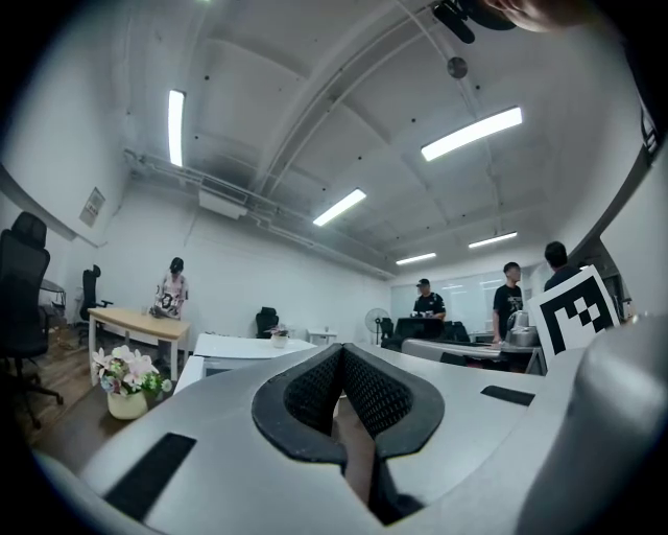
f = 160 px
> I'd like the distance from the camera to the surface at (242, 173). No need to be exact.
Around 2.7 meters
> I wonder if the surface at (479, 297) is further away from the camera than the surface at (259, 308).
Yes
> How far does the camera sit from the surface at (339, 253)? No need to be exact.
Around 4.3 meters
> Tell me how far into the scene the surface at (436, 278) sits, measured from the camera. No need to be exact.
Around 5.0 meters
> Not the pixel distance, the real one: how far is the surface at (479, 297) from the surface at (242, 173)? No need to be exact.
Around 7.1 meters
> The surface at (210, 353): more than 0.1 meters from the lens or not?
Yes
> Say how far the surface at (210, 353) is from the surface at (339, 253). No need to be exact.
Around 4.1 meters
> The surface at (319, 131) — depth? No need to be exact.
Around 2.0 meters
